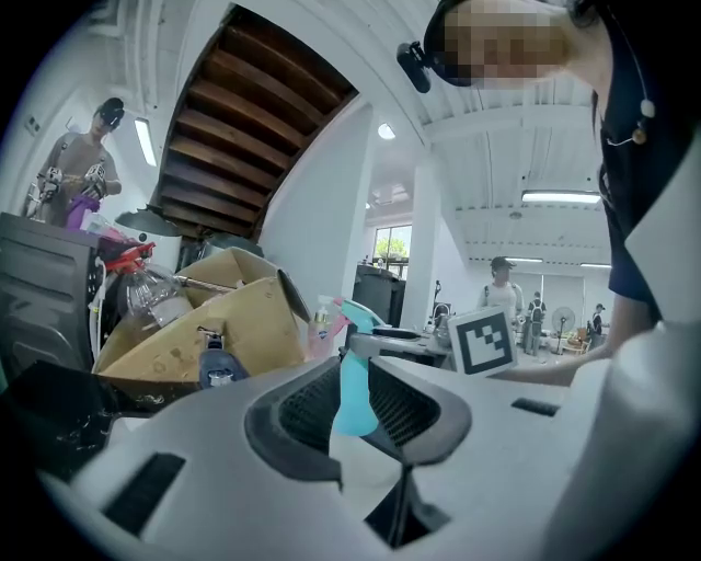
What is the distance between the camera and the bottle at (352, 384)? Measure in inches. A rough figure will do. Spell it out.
Eight inches.
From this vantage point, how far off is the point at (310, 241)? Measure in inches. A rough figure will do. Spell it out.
Forty-seven inches.
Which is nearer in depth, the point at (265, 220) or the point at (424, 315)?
The point at (424, 315).
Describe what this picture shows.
A fisheye view of a white workshop-like room shows a teal spray bottle at the gripper, a cardboard box, wooden stairs and several people in the background.
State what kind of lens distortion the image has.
Strong fisheye distortion with dark corners.
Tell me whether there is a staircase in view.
Yes, there is.
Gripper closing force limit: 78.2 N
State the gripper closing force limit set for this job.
The gripper closing force limit is 78.2 N.
